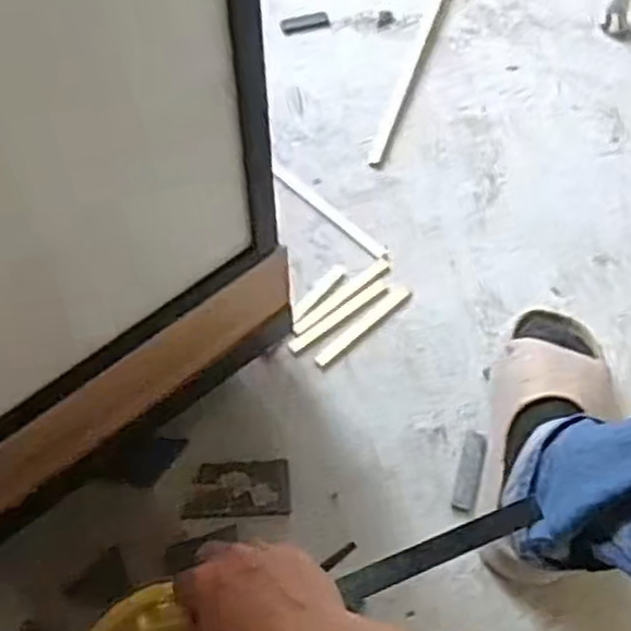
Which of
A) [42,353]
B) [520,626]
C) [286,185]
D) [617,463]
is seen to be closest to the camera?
[617,463]

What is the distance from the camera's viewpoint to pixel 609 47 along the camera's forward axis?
1.120m

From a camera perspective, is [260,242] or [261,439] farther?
[261,439]

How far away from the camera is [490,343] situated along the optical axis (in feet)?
2.917

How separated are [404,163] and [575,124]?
0.780 ft

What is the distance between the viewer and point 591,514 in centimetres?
55.2

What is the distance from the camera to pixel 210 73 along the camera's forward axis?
1.719ft

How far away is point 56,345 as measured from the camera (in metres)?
0.679

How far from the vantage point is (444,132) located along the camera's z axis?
1046 mm

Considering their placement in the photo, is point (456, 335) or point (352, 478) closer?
point (352, 478)

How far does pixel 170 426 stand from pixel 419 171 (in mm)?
445

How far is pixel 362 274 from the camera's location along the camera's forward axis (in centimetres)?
93.7

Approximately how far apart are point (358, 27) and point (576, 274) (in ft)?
1.541

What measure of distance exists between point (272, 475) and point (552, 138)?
1.888 ft

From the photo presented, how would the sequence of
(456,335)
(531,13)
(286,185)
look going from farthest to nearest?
(531,13) > (286,185) > (456,335)

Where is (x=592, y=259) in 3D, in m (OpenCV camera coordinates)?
(0.328, -0.064, 0.955)

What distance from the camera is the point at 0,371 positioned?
64.3cm

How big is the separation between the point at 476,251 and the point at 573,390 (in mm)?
249

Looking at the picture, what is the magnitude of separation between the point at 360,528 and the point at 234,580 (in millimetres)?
334

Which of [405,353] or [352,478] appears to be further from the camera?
[405,353]

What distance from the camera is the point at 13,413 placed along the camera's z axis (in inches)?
26.01

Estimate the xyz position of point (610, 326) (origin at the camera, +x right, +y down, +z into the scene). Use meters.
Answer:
(0.338, 0.016, 0.913)

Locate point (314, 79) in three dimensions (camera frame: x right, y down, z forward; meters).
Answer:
(-0.001, -0.310, 1.095)
